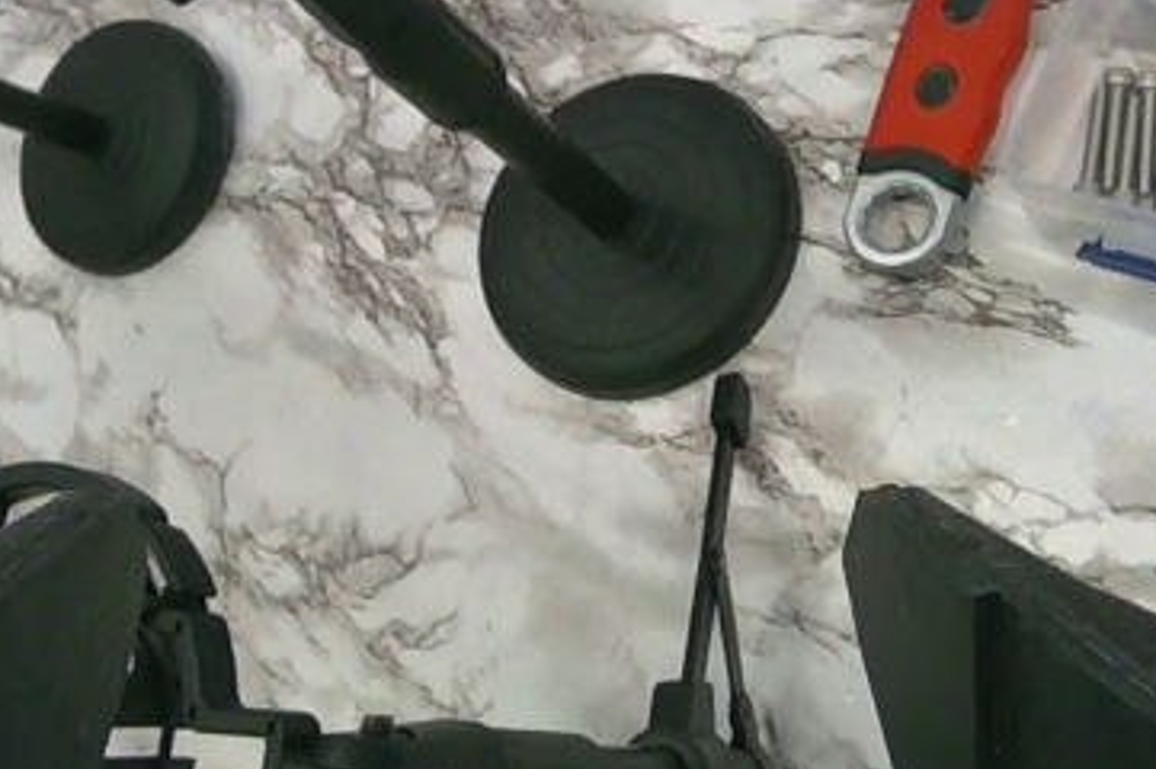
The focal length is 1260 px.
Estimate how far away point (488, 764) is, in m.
0.205
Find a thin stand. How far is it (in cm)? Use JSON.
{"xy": [638, 245], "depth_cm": 39.6}
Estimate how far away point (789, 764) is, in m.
0.348
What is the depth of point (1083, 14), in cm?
36.6
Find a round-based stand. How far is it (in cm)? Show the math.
Pixel: (616, 318)
Opposite edges: (535, 370), (747, 108)
Span in pixels = √((747 - 535)² + (370 - 108)²) = 337 px
True span ≈ 10.7 cm
Depth = focal length · true span / span in pixels = 1260 · 10.7 / 337 = 40.0 cm
